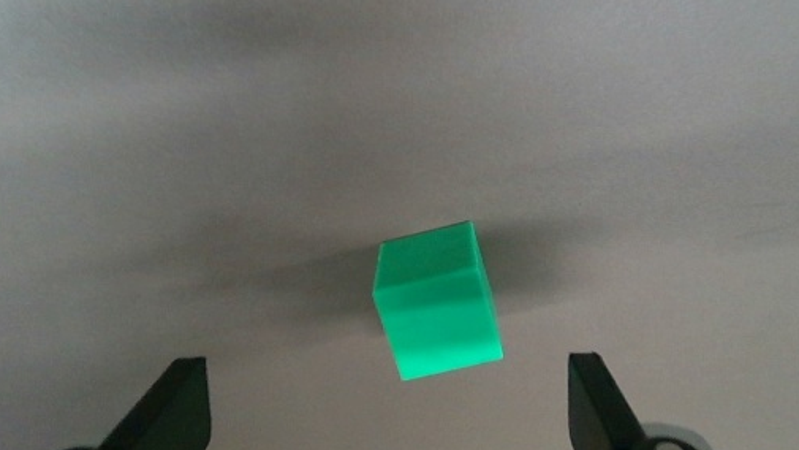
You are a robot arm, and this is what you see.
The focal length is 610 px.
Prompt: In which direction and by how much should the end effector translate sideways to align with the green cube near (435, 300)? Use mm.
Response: right: 13 mm

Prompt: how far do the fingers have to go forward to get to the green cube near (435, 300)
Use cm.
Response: ~2.8 cm

